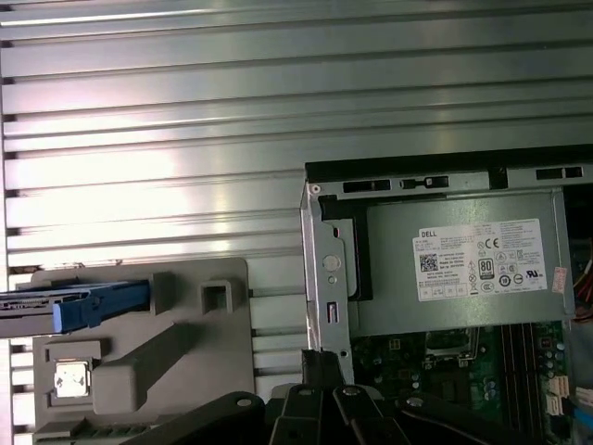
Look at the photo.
1. how far away is the disk located at column 65, row 307 from the camera in this shot
Tell me briefly.
About 8.3 inches from the camera.
2. delta depth the surface at column 461, row 366 vs the surface at column 189, row 426? Tell me briefly.
10.3 inches.
3. Camera distance of the grey holder located at column 186, row 362? Tell me briefly.
14.3 inches from the camera.
4. Give me the range from the camera to the surface at column 16, row 387. Tell me briefly.
14.5 inches, roughly.
